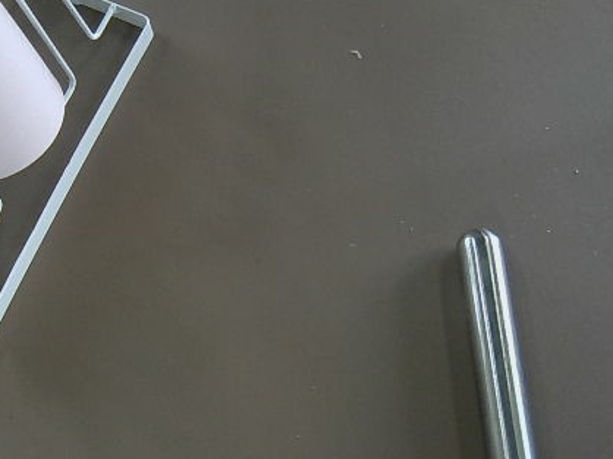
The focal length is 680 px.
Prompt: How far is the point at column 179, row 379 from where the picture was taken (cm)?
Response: 36.9

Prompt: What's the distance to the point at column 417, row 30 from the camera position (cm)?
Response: 44.3

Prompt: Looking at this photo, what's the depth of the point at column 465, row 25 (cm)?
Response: 44.5

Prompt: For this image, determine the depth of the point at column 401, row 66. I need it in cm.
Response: 43.5

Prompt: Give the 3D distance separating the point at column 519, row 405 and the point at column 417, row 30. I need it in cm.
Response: 23.6

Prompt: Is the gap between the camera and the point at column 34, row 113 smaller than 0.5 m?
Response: yes

